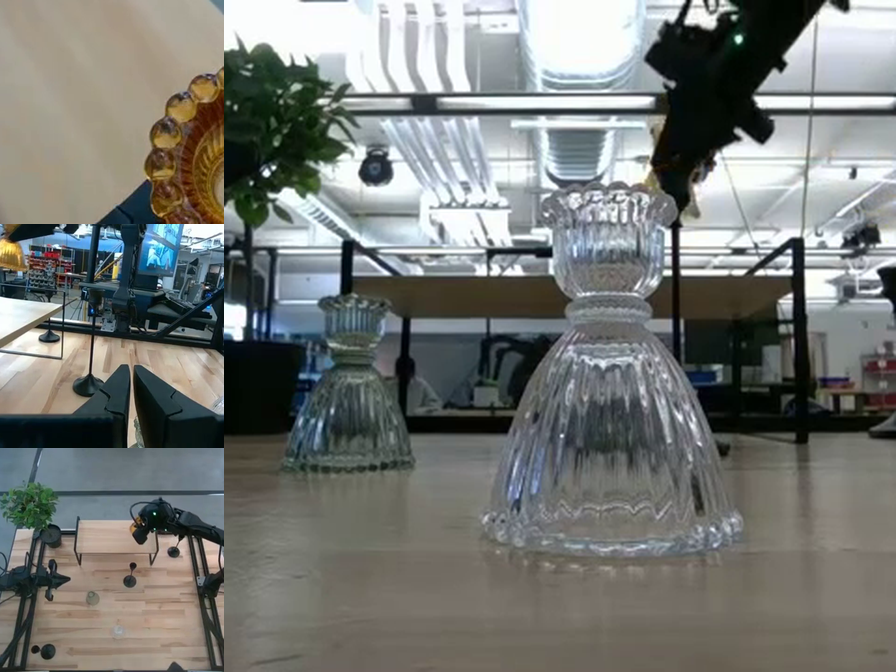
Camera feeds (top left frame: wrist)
Given the spot at pixel (x=1, y=154) and the spot at pixel (x=1, y=30), return the one farther from the camera. Answer in a sentence.
Between the spot at pixel (x=1, y=154) and the spot at pixel (x=1, y=30), the more distant from the lens is the spot at pixel (x=1, y=30).

Give the depth of the spot at pixel (x=63, y=118) relative to the camera. Answer in a sentence.
From the viewpoint of this photo, the spot at pixel (x=63, y=118) is 26.4 cm away.

i need the depth for the spot at pixel (x=122, y=2)
Answer in a sentence.
The picture puts the spot at pixel (x=122, y=2) at a depth of 30.2 cm.

